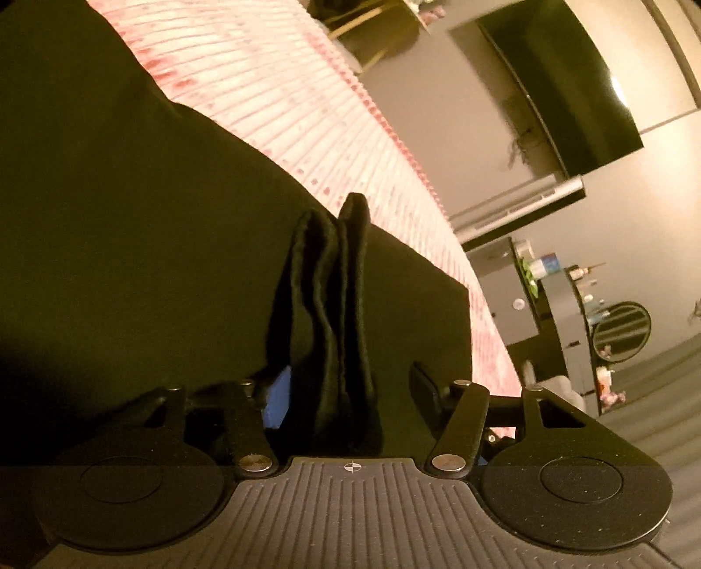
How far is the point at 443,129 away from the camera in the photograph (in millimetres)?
1616

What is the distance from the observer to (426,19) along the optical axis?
109.4 centimetres

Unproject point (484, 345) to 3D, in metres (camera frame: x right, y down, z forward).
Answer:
(0.195, 0.081, 0.453)

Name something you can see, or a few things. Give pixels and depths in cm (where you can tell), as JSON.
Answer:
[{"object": "black fabric pants", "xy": [132, 218]}, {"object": "pink ribbed bedspread", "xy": [306, 114], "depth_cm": 25.8}]

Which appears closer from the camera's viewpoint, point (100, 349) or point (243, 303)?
point (100, 349)

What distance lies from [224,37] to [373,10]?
137.9cm

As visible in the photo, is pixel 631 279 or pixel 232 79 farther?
pixel 631 279

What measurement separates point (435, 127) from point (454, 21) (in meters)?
0.663

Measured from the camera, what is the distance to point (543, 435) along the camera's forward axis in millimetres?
63

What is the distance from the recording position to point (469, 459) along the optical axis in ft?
0.200

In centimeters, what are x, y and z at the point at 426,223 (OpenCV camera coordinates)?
(10.0, -9.1, 42.8)

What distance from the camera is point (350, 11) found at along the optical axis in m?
1.217

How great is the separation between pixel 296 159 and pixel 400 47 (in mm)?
1771

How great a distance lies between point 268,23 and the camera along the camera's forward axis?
27.0cm

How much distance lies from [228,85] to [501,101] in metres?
1.767

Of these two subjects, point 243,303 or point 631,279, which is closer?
point 243,303

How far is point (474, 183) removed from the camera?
170.8 cm

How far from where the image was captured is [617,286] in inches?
62.91
